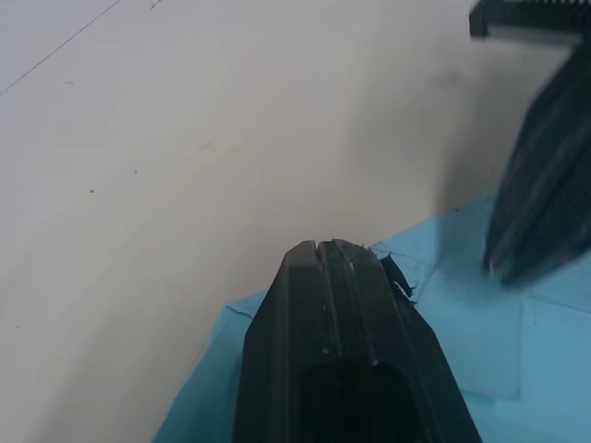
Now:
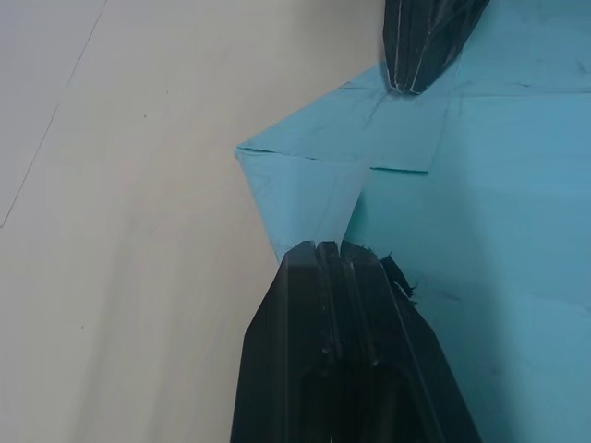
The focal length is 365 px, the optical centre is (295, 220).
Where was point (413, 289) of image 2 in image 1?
moved
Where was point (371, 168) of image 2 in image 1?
hidden
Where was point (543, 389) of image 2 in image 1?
out of view
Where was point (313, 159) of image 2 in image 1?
hidden
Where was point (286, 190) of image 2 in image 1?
hidden
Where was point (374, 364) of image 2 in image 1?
on the gripper
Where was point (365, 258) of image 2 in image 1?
on the gripper
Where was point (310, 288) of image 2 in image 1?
on the gripper
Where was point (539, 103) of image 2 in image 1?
out of view
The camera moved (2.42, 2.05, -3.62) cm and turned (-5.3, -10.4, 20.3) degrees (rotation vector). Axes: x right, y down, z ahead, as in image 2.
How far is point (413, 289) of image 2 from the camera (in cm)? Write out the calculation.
Same point in image 1: it moved, so can't triangulate
Estimated depth ≈ 8.8 cm
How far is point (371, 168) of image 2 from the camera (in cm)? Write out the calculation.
Same point in image 1: hidden, so can't triangulate
Estimated depth ≈ 10.7 cm
